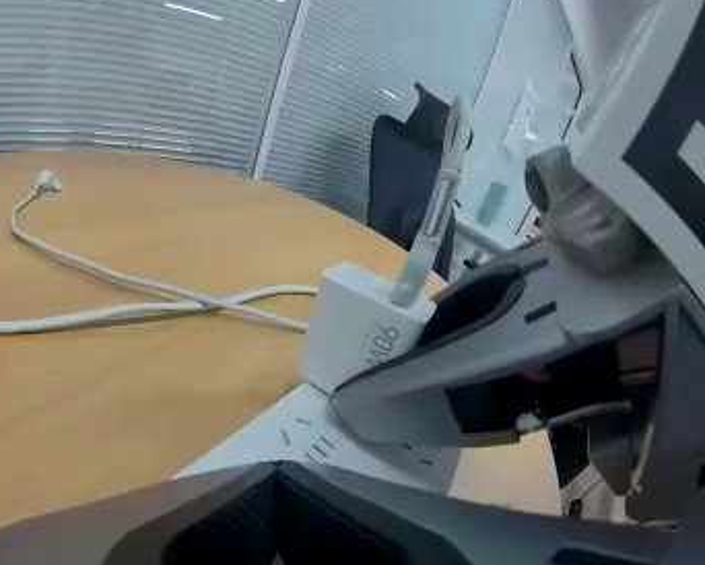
Which lies at a shorter distance from the camera: the surface at (x=435, y=403) or the surface at (x=304, y=361)? Tell me briefly.
Closer: the surface at (x=435, y=403)
Depth check: which is nearer the camera, the surface at (x=1, y=409) or the surface at (x=291, y=260)? Tell me briefly.
the surface at (x=1, y=409)
Am I right that the surface at (x=361, y=141) is closer to the camera than the surface at (x=186, y=363), or not? Reply YES or NO.
NO
Would you say the surface at (x=233, y=213) sits under 20 cm away from the camera? Reply YES or NO.
NO
